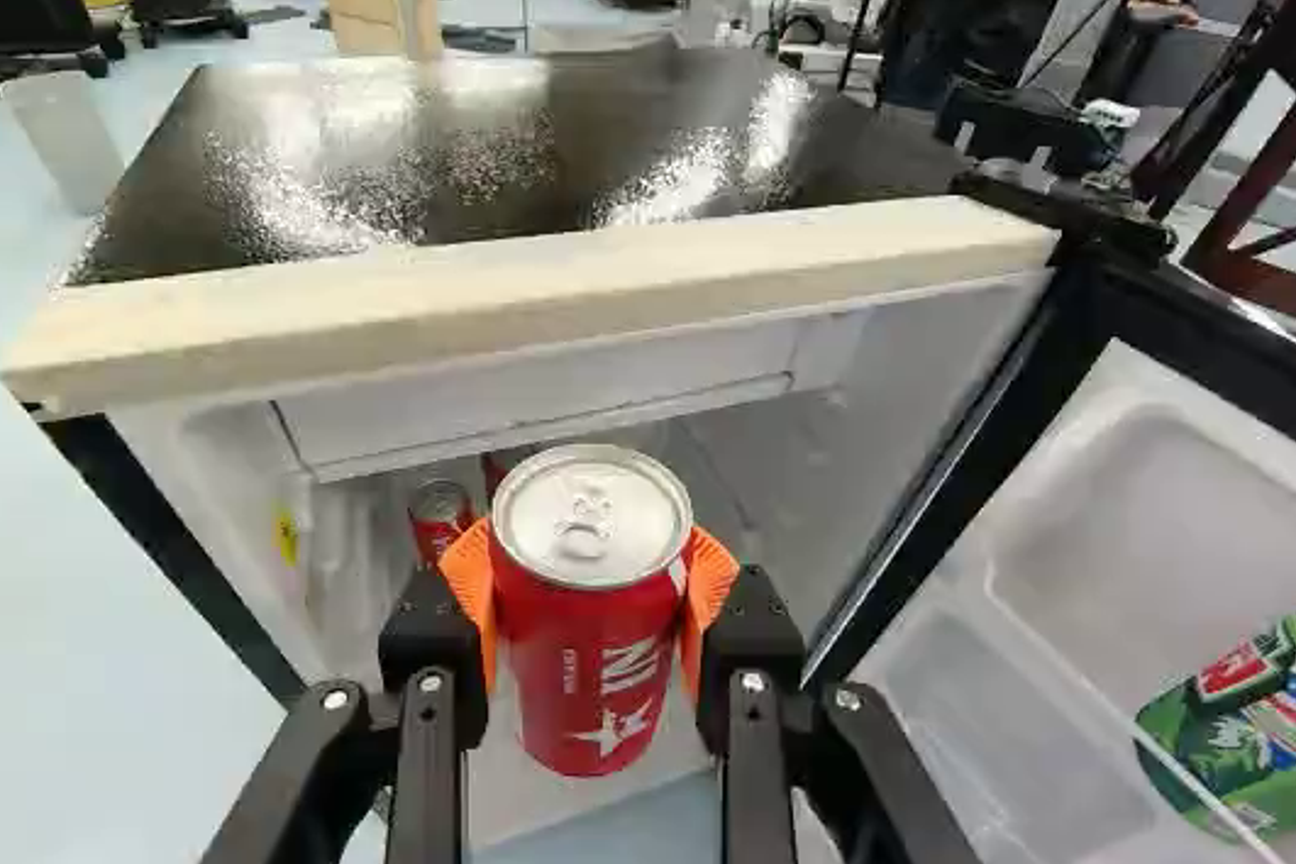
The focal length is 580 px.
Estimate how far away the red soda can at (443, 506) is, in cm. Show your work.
Real size ≈ 6.1 cm
Endpoints: (415, 539), (460, 488)
Size in the image = √((460 - 415)² + (539 - 488)²) = 68 px
Depth = focal length · real size / size in the image = 580 · 6.1 / 68 = 52.0 cm
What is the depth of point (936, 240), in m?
0.27
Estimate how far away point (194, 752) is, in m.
0.82
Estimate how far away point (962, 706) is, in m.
0.35
